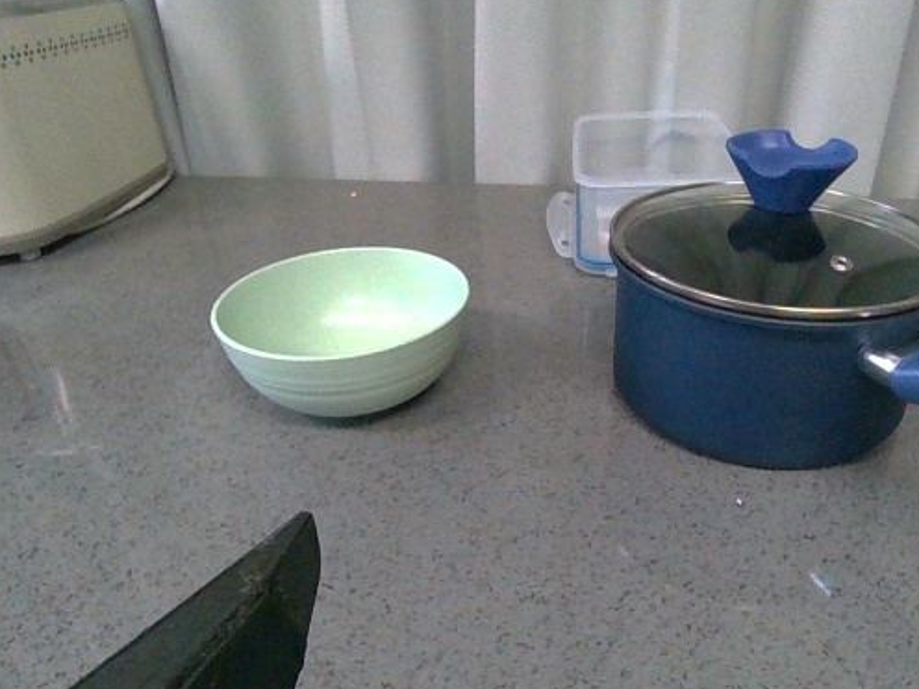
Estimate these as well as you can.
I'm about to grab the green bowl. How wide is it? 12.0 cm.
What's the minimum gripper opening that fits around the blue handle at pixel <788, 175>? 4.7 cm.
